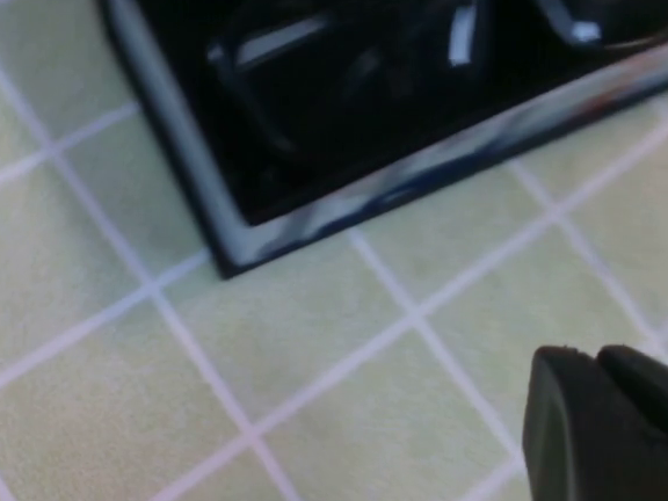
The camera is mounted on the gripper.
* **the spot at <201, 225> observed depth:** 17.0 cm
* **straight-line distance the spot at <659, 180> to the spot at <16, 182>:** 16.7 cm
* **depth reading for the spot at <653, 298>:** 18.6 cm
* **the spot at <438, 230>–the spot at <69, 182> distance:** 9.2 cm
